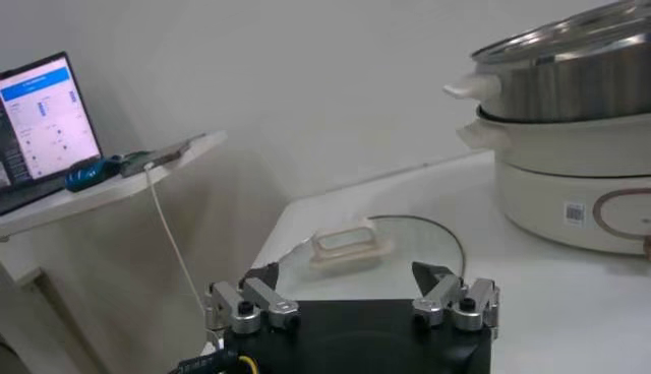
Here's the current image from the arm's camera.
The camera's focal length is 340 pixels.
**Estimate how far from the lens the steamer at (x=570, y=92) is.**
about 29.2 cm

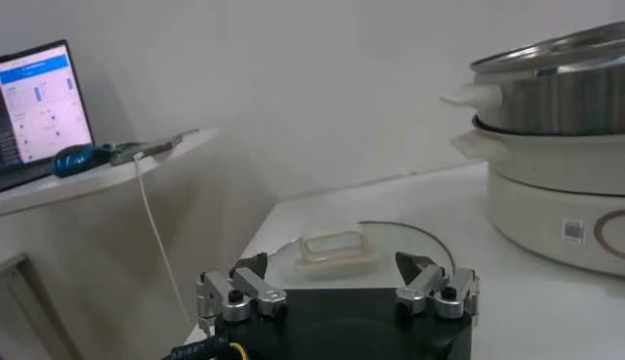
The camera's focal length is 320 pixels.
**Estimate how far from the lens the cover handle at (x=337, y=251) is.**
about 41.5 cm

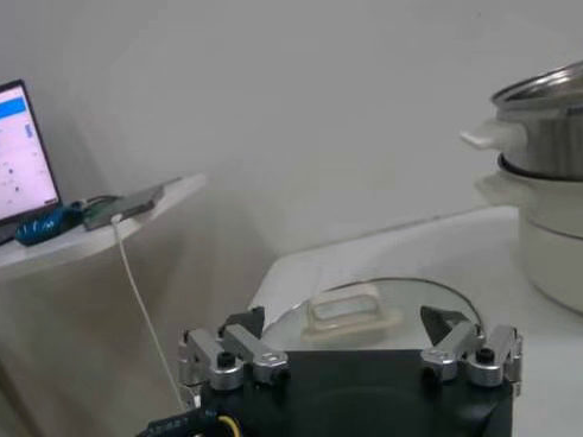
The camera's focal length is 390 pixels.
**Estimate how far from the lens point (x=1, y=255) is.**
about 50.4 cm

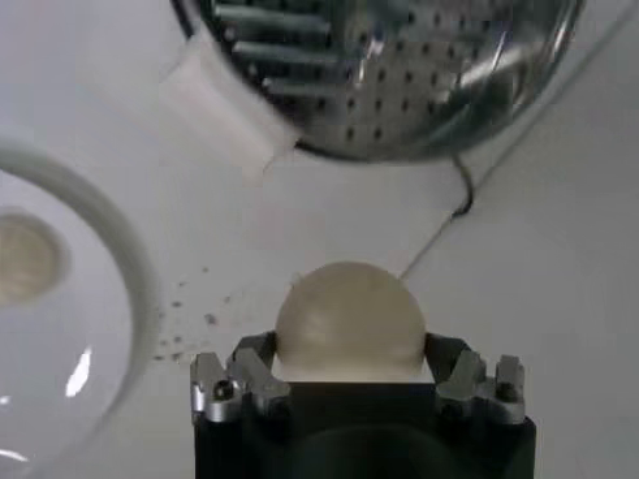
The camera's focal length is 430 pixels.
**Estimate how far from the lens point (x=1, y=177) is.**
about 38.1 cm

